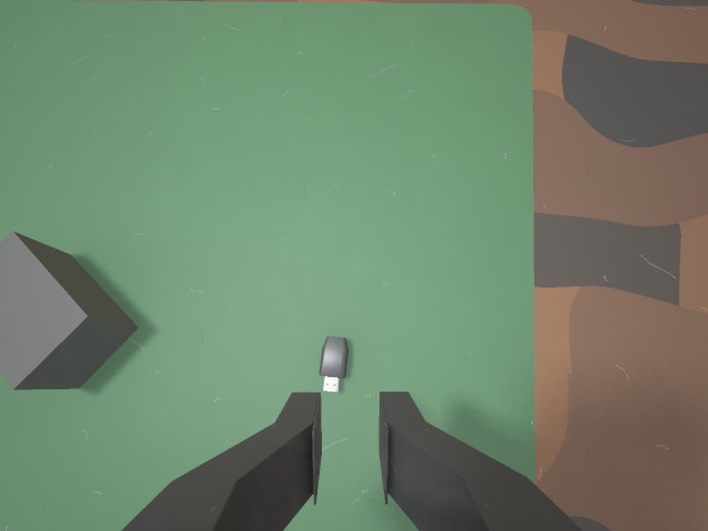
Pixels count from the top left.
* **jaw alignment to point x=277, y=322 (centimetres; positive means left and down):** 4, -1
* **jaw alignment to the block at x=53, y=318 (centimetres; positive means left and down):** 14, -2
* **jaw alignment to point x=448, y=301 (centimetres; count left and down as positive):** -5, -2
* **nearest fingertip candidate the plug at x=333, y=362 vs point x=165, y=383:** plug at x=333, y=362
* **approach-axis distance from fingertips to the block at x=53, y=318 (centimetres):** 6
